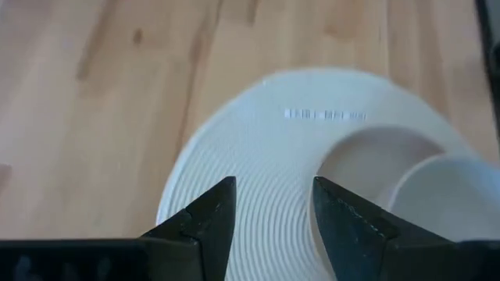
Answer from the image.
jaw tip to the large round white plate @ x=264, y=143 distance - 15.3 cm.
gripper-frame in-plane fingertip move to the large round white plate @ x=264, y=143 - 0.2 cm to the right / 3.4 cm down.
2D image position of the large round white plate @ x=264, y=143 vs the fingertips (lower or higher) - Higher.
